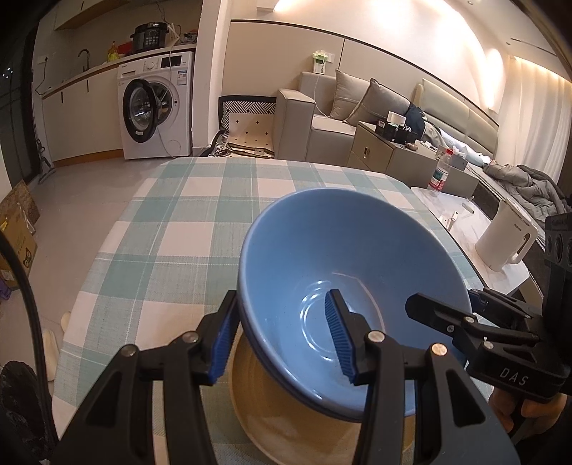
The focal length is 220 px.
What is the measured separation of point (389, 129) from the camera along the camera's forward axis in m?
0.806

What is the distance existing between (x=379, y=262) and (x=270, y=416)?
0.167 m

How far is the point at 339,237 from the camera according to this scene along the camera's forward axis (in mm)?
184

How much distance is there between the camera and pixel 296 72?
1.580 m

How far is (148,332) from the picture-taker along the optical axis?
18.6 centimetres

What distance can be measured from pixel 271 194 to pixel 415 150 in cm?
80.6

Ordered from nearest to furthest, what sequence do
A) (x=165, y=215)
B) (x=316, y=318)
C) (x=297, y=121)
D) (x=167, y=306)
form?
(x=316, y=318), (x=167, y=306), (x=165, y=215), (x=297, y=121)

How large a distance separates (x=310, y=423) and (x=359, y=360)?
12.7 centimetres

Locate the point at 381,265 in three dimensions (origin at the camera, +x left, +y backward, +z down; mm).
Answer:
(-89, -186, 26)

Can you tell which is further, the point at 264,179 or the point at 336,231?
the point at 264,179

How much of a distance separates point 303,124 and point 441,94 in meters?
1.842

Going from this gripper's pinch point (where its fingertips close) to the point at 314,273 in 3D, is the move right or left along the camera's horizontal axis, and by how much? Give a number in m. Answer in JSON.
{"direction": "right", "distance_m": 0.024}

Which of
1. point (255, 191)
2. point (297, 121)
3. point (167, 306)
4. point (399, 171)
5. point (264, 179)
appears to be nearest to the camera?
point (167, 306)

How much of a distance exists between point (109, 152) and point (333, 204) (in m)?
2.163

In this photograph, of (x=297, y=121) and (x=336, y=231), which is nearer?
(x=336, y=231)

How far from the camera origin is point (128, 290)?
215 millimetres

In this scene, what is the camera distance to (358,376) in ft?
0.209

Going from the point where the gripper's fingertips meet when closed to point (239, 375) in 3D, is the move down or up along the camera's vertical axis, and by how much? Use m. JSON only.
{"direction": "down", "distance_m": 0.074}

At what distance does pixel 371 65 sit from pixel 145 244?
234.0cm

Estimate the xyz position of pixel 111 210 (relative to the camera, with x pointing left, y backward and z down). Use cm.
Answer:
(101.0, -97.9, -15.9)

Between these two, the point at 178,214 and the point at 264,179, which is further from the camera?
the point at 264,179

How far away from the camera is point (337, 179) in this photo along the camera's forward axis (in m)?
0.514

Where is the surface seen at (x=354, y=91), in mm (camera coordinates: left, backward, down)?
(-585, -1458, -1215)

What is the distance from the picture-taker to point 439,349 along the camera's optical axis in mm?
63

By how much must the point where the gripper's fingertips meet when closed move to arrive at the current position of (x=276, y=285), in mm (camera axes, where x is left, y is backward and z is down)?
(5, -18, -2)

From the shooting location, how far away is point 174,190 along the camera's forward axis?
38.6 cm

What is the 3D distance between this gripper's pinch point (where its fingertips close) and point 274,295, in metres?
0.015
